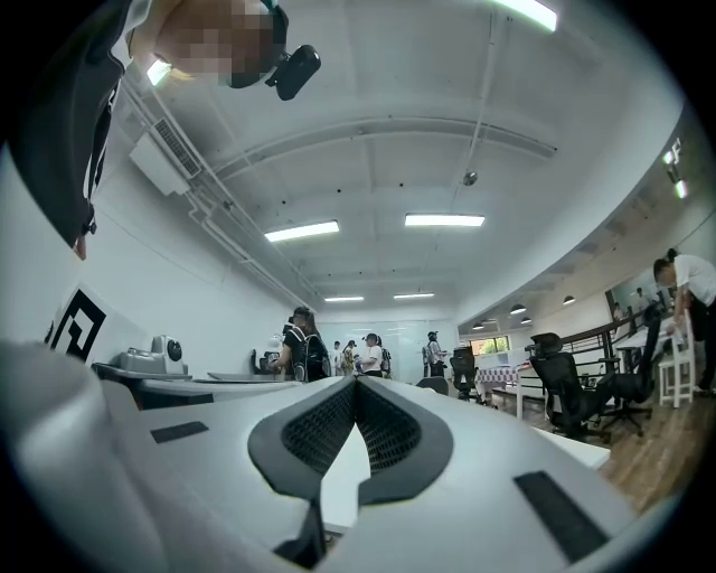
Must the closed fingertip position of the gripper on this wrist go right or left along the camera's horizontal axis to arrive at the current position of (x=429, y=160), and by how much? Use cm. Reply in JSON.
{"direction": "right", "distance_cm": 107.8}

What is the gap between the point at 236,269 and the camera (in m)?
3.22

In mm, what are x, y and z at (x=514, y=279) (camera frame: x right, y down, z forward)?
(3267, -236, 2793)

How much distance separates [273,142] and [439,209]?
302.0cm

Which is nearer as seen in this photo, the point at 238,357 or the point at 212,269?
the point at 212,269

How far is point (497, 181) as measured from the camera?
83.62 inches

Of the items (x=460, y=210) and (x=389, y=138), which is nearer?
(x=389, y=138)

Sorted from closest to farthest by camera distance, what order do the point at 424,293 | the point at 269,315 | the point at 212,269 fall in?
the point at 212,269 < the point at 269,315 < the point at 424,293

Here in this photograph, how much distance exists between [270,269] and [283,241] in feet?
2.67

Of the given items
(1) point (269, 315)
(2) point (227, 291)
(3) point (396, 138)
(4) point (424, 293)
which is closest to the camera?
(3) point (396, 138)

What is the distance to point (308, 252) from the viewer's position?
438.7cm

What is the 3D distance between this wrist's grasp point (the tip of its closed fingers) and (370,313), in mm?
5960

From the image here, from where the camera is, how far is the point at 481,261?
3.94 m

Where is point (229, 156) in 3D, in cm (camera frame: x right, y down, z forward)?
(-178.7, -186.7, 161.7)

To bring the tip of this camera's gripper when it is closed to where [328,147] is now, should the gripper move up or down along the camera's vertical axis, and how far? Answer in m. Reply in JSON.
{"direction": "up", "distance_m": 2.076}

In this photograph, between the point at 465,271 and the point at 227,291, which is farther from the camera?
the point at 465,271

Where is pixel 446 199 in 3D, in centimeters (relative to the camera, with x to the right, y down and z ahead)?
(166.1, -170.7, 273.1)

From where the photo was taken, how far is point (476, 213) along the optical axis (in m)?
2.88

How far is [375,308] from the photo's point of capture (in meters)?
6.05

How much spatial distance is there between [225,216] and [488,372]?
5.37 meters

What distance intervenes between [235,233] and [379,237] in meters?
3.14

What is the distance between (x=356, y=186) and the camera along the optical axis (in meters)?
2.60

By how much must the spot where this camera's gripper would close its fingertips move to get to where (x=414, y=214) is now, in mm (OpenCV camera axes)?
(776, -1102, 2032)

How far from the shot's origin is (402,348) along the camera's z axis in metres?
5.49

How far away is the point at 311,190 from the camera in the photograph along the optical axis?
8.674ft

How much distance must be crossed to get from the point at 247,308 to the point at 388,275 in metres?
4.22

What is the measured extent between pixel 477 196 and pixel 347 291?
189.46 inches
